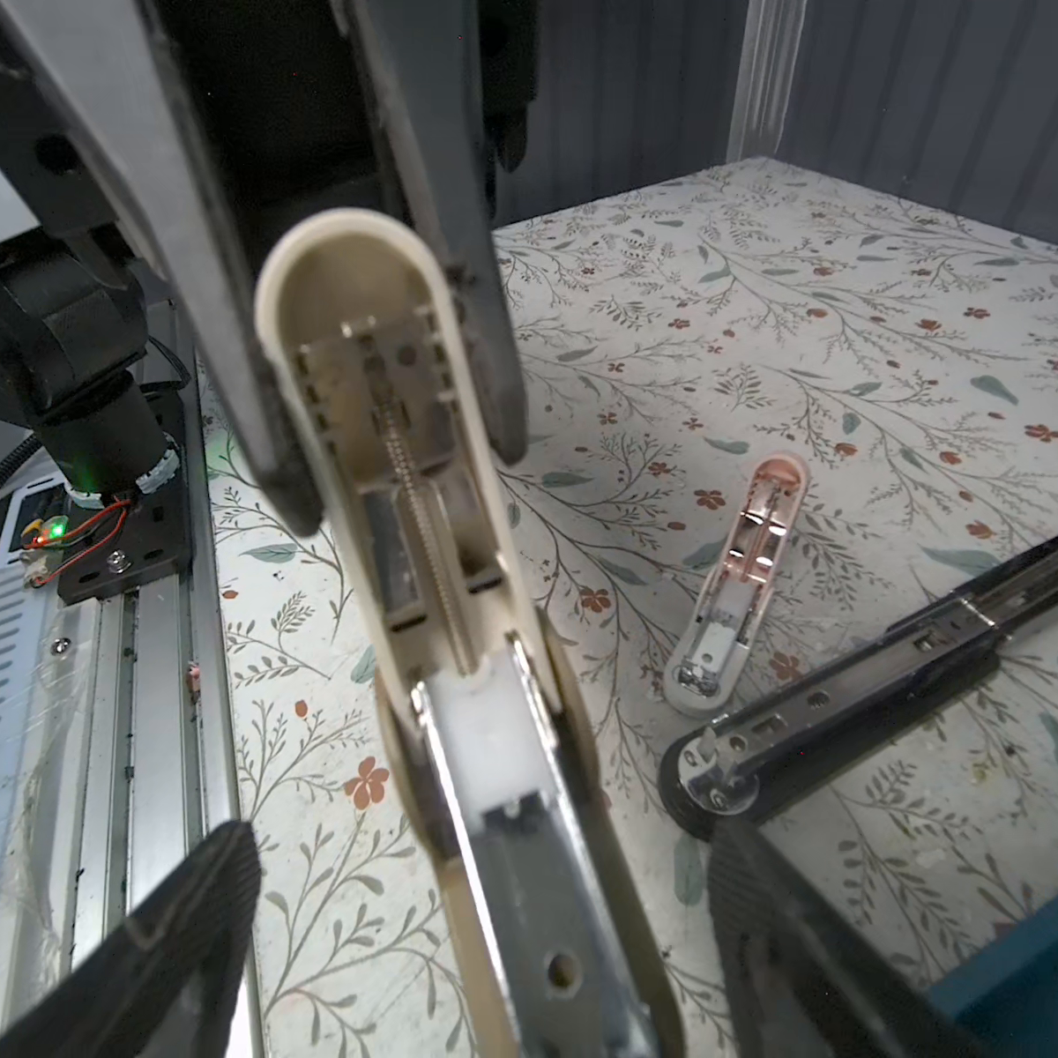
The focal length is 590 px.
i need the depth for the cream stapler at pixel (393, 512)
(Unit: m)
0.078 m
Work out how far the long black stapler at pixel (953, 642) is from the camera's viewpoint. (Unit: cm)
22.9 cm
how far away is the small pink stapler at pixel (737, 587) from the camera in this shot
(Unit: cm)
26.5 cm
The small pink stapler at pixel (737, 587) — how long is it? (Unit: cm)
10.9 cm
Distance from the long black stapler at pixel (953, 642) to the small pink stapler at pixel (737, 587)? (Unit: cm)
7.9 cm
